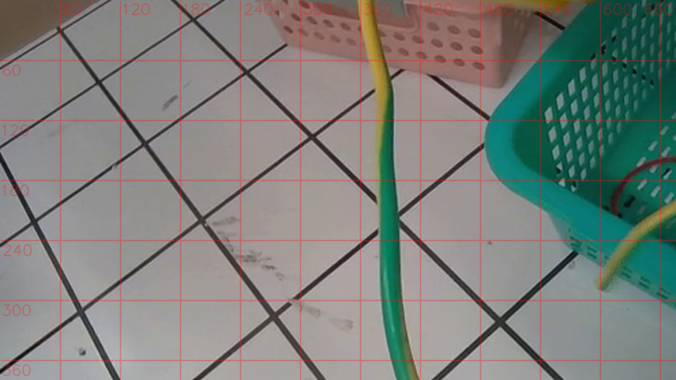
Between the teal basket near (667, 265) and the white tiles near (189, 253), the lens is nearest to the teal basket.
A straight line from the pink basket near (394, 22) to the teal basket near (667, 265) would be 25.0 cm long.
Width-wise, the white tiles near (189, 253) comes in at 9.4 cm.
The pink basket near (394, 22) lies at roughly 36.3 cm from the camera.
